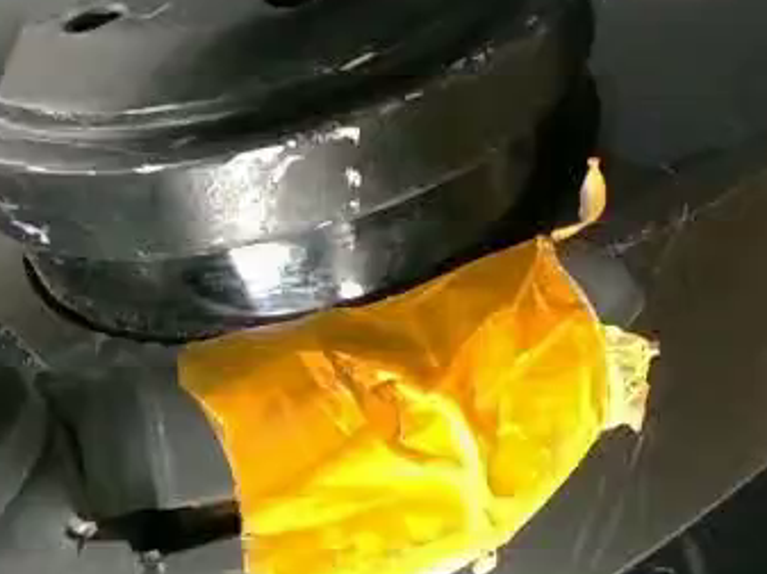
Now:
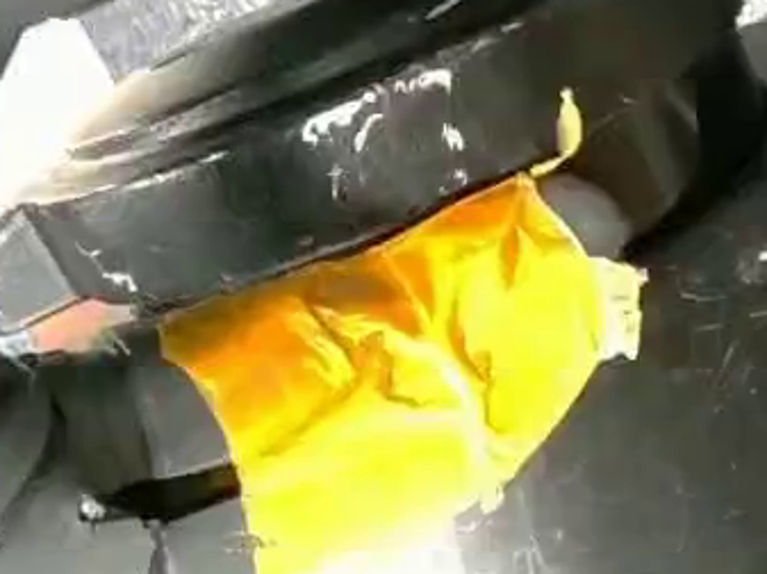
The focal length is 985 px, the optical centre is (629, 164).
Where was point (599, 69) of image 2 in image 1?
[476, 128]
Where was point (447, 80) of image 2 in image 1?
[355, 136]
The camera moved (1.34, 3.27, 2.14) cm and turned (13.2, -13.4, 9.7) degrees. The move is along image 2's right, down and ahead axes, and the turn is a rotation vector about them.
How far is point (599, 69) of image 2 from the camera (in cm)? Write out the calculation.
Same point in image 1: (476, 128)
Lens distortion: small
Without the rotation = (476, 128) rotated by (-13.2, 13.4, -9.7) degrees = (723, 364)
Shift in y = 364 - 69 = 295 px
Pixels from centre = 364 - 164 = 200 px
Depth = (focal length * move down - pixels from centre * move ahead) / shift = (985 * 3.27 - 200 * 2.14) / 295 = (3220.95 - 428) / 295 = 2792.95 / 295 = 9.5 cm
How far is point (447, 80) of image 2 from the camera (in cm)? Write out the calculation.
Same point in image 1: (355, 136)
Lens distortion: small
Without the rotation = (355, 136) rotated by (-13.2, 13.4, -9.7) degrees = (607, 390)
Shift in y = 390 - 80 = 310 px
Pixels from centre = 390 - 164 = 226 px
Depth = (focal length * move down - pixels from centre * move ahead) / shift = (985 * 3.27 - 226 * 2.14) / 310 = (3220.95 - 483.64) / 310 = 2737.31 / 310 = 8.8 cm
